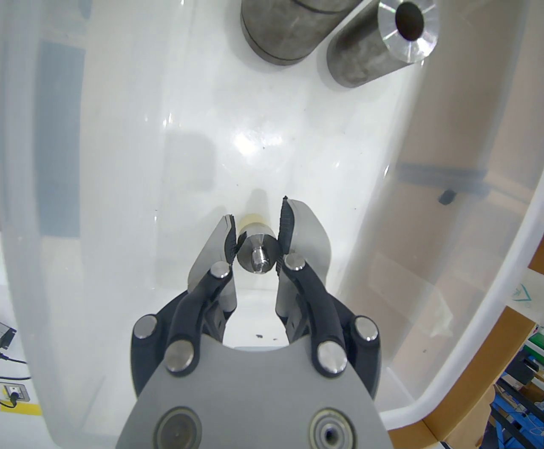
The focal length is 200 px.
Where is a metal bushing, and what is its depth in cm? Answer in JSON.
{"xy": [382, 40], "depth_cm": 8.8}
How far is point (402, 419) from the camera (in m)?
0.112
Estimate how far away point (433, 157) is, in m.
0.131
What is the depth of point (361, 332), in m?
0.068
